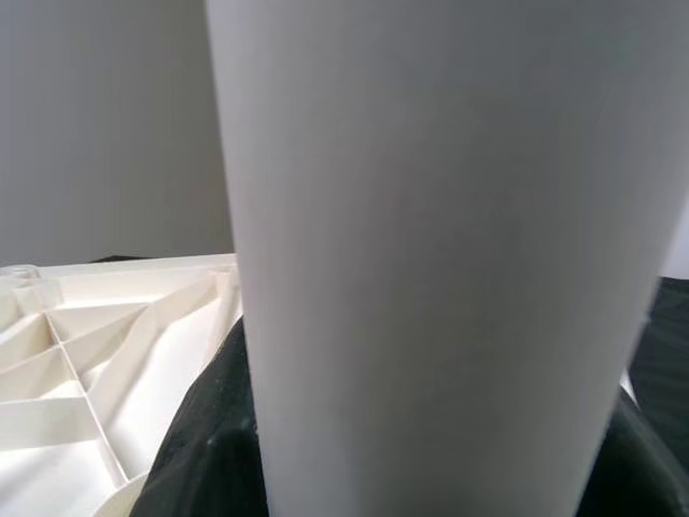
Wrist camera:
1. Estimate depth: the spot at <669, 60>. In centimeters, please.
~4.4 centimeters
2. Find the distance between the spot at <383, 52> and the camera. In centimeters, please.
~4.3 centimeters
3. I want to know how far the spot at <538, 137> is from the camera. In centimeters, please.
~4.5 centimeters
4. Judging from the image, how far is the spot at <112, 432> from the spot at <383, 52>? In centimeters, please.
~35.6 centimeters
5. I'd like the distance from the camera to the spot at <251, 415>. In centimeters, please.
~6.4 centimeters
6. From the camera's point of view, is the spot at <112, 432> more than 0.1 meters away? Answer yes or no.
yes
